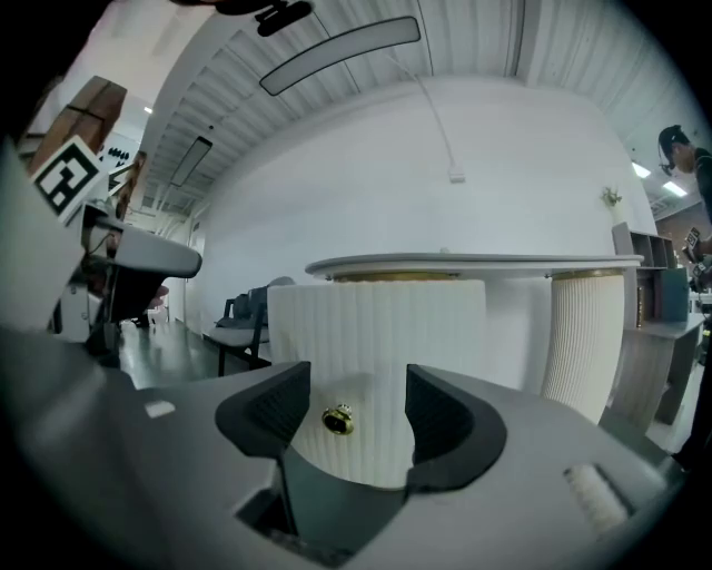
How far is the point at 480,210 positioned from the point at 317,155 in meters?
1.236

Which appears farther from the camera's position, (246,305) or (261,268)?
(261,268)

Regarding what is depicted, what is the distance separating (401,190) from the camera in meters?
0.887

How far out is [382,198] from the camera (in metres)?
0.926

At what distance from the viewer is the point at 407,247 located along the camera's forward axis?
0.860 meters

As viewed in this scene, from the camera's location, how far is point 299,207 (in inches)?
45.30

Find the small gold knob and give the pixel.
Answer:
(337, 419)

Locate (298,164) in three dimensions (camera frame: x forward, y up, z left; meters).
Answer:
(1.202, 1.009, 0.531)

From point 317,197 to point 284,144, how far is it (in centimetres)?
94.6

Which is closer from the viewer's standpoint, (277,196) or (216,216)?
(277,196)

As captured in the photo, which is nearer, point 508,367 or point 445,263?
point 445,263

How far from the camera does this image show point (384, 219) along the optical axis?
915 mm

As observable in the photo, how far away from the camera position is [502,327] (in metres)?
0.638

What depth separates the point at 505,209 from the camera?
0.679 metres

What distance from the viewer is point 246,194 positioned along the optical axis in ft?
4.787

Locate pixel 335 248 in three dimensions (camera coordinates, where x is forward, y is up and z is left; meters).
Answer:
(1.017, 0.212, 0.159)

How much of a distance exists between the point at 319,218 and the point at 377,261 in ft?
3.029

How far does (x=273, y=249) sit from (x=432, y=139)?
1.376 metres
